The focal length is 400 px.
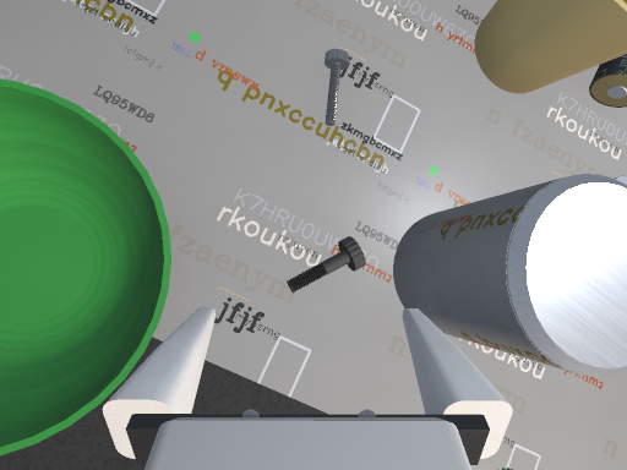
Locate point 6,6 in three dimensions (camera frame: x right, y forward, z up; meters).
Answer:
(-0.162, 0.213, 0.121)

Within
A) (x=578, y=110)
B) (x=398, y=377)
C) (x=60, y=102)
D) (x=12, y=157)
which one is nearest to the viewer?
(x=60, y=102)

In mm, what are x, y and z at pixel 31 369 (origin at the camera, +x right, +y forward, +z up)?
(-133, 190, -63)

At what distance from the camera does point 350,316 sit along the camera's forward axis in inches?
9.29

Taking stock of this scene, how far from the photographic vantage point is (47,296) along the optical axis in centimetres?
20.2

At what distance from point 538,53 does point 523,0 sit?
29 mm

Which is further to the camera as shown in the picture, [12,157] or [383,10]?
[383,10]

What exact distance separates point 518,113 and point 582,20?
0.084m

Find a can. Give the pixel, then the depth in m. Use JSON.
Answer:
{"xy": [528, 273], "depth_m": 0.137}

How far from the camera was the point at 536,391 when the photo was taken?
25.6 cm

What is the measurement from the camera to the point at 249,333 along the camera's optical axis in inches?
8.81

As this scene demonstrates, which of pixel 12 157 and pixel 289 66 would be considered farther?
pixel 289 66

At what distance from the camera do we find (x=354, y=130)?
0.246 meters

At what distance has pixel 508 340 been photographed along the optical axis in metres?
0.154

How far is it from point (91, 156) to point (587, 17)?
24.2cm

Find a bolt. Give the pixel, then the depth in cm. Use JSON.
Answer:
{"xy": [345, 256], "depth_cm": 22.4}

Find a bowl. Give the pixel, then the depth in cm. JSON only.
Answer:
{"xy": [71, 263], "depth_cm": 20.5}

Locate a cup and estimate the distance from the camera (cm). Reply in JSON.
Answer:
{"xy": [548, 41], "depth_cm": 21.2}

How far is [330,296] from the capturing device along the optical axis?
0.234 meters

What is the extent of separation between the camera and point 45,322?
0.658 feet

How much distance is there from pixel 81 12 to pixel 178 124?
79 mm
